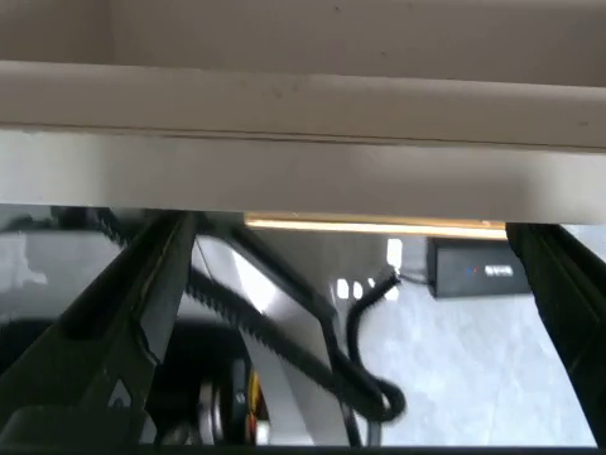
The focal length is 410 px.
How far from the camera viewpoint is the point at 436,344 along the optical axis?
74.5 centimetres

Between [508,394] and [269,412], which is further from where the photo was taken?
[508,394]

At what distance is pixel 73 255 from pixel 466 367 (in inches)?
26.94

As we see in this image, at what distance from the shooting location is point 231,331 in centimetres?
42.4

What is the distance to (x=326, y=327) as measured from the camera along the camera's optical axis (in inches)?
17.23

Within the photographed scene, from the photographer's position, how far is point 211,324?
422mm

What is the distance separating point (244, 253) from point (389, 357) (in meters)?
0.47

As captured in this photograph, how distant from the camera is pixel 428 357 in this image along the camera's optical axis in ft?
2.48

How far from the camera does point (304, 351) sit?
428mm

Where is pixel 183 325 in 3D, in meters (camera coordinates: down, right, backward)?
(0.100, -0.121, -0.427)

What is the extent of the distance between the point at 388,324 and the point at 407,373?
12.3cm

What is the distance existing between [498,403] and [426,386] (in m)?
0.16

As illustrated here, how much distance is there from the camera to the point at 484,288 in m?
0.67

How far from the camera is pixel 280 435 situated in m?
0.47

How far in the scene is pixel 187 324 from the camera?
16.73 inches

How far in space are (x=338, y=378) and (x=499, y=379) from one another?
1.610ft

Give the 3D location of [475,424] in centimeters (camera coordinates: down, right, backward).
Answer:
(40.3, 35.3, -82.5)

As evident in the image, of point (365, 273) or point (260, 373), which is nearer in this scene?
point (260, 373)

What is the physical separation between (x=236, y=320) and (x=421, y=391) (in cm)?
53.8

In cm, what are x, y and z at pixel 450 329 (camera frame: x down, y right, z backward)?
(18.4, 26.6, -73.2)
